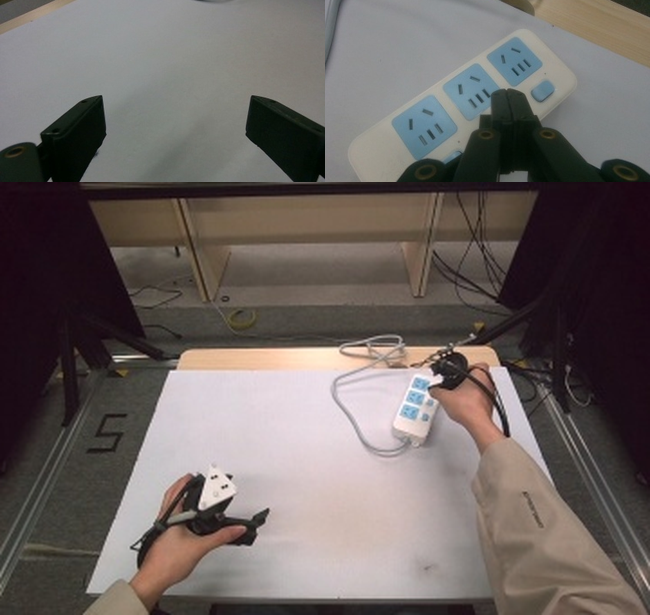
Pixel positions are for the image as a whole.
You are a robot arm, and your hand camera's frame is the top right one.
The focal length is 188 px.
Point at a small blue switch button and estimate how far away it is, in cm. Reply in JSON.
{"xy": [542, 91], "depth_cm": 14.2}
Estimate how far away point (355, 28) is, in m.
0.181
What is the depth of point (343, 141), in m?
0.148
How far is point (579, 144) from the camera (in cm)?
16.3
